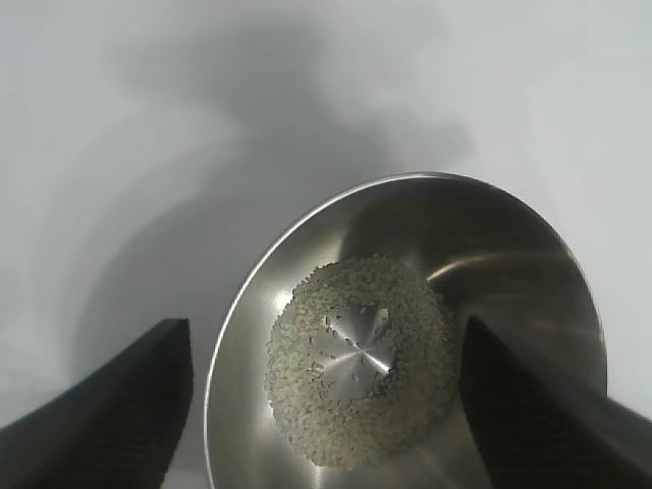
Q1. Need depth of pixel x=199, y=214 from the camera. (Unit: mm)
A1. Roughly 309 millimetres.

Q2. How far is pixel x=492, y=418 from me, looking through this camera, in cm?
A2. I'd say 10.6 centimetres.

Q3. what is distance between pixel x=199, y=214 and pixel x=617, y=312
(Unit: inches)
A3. It's about 11.9 inches.

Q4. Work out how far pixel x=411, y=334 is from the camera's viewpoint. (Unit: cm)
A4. 33.0 centimetres, roughly.

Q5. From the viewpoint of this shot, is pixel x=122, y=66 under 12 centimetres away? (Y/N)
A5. N

